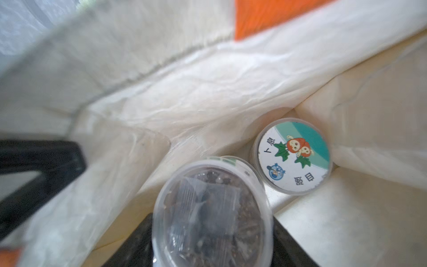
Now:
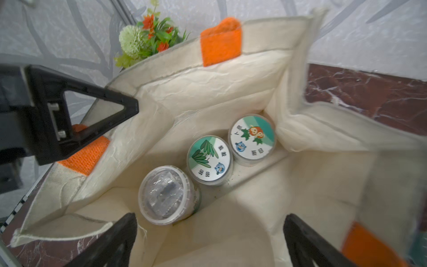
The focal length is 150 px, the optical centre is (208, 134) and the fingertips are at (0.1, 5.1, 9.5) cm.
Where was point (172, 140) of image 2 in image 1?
[170, 168]
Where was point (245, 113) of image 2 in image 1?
[276, 116]
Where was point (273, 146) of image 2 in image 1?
[329, 169]
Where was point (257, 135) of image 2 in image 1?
[301, 152]
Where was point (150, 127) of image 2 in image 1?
[127, 174]
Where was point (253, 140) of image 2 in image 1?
[296, 161]
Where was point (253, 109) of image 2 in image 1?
[285, 106]
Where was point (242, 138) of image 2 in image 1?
[277, 158]
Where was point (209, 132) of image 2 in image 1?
[223, 147]
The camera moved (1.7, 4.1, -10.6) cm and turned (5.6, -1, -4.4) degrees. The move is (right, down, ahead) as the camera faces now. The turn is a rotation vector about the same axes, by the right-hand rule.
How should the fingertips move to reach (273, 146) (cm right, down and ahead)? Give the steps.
In image 1: (329, 169)
Lens distortion: small
Without the rotation = (329, 169) rotated by (-5.6, 1, 4.4) degrees = (334, 195)
Disparity in x = 334 − 273 = 61 px
Pixels from centre = 334 − 208 = 126 px
Depth = (focal length × move right − pixels from centre × move ahead) / disparity = (150 × 1.7 − 126 × (-10.6)) / 61 = (255 − (-1335.6)) / 61 = 1590.6 / 61 = 26.1 cm
Right of the camera = (x − centre x) × depth / focal length = (273 − 208) × 26.1 / 150 = 11.3 cm
Down from the camera = (y − centre y) × depth / focal length = (146 − 134) × 26.1 / 150 = 2.1 cm
Offset = (right, down, depth) − fingertips = (11.3, 2.1, 26.1) − (0.1, 5.1, 9.5) = (11.2, -3.0, 16.6) cm
Between the fingers? no
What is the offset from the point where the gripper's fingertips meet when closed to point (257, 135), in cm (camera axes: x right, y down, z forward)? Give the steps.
In image 1: (301, 152)
Lens distortion: small
Without the rotation = (301, 152) rotated by (-5.6, 1, 4.4) degrees = (304, 175)
Disparity in x = 304 − 257 = 47 px
Pixels from centre = 304 − 208 = 96 px
Depth = (focal length × move right − pixels from centre × move ahead) / disparity = (150 × 1.7 − 96 × (-10.6)) / 47 = (255 − (-1017.6)) / 47 = 1272.6 / 47 = 27.1 cm
Right of the camera = (x − centre x) × depth / focal length = (257 − 208) × 27.1 / 150 = 8.9 cm
Down from the camera = (y − centre y) × depth / focal length = (135 − 134) × 27.1 / 150 = 0.2 cm
Offset = (right, down, depth) − fingertips = (8.9, 0.2, 27.1) − (0.1, 5.1, 9.5) = (8.8, -4.9, 17.6) cm
Between the fingers? no
